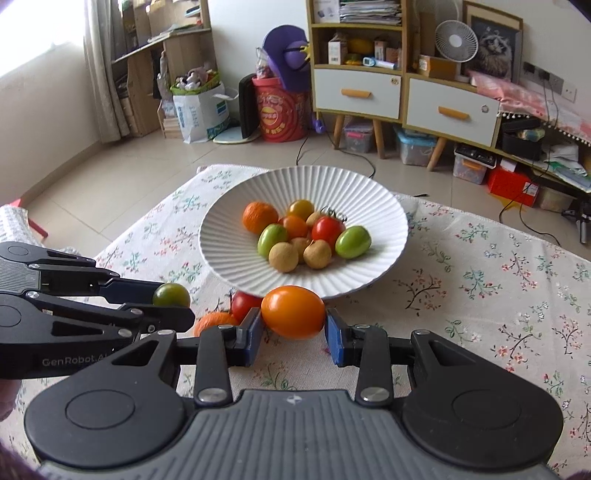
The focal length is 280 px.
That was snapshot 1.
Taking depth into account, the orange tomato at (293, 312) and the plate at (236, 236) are sixteen centimetres apart.
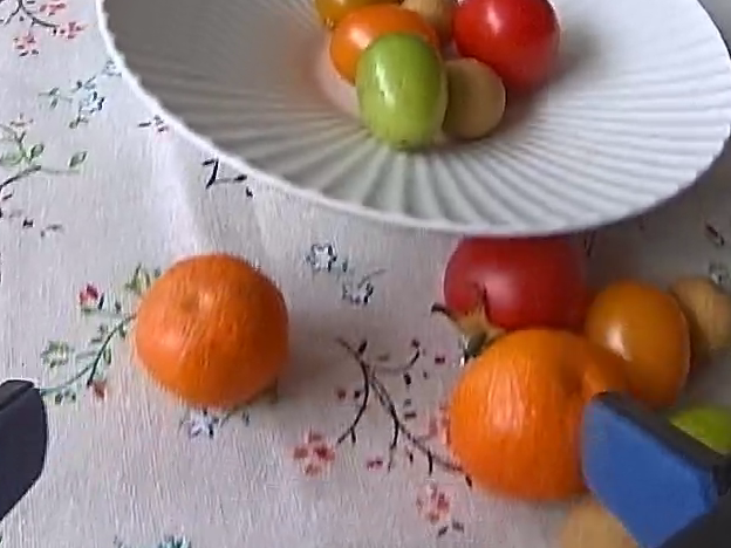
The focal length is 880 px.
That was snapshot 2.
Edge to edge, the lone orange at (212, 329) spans four centimetres.
